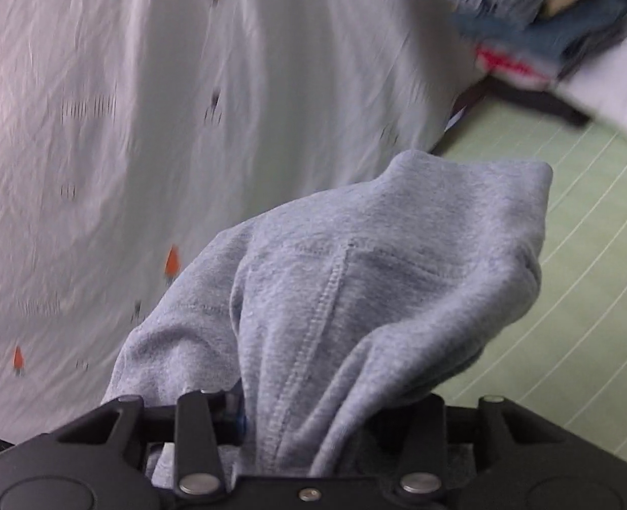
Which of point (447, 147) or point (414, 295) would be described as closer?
point (414, 295)

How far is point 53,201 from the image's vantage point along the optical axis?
547mm

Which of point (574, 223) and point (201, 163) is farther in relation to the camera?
point (201, 163)

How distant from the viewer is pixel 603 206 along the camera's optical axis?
0.300 meters

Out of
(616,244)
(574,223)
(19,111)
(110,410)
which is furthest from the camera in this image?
(19,111)

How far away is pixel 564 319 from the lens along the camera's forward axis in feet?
0.883

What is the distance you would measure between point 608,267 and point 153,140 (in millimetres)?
617

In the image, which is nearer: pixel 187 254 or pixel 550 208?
pixel 550 208

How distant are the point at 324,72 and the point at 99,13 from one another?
1.272 ft

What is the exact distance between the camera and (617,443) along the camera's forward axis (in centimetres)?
17.3

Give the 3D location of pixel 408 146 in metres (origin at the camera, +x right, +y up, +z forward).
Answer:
(0.149, 0.172, 0.567)

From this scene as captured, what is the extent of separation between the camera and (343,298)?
89 millimetres

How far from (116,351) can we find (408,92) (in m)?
0.729

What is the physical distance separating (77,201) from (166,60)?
281 millimetres

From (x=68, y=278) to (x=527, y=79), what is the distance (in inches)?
33.24

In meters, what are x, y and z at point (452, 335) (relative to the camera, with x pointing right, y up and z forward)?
(0.030, -0.017, 0.076)

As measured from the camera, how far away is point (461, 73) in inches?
21.56

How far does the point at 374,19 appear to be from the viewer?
48.2cm

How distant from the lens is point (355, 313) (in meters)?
0.089

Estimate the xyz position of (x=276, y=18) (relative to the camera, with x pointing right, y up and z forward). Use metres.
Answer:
(-0.055, 0.355, 0.484)

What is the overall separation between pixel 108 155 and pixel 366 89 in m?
0.423

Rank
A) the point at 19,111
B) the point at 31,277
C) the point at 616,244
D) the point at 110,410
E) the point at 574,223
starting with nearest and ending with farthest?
the point at 110,410 < the point at 616,244 < the point at 574,223 < the point at 19,111 < the point at 31,277

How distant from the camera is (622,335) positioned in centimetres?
21.8
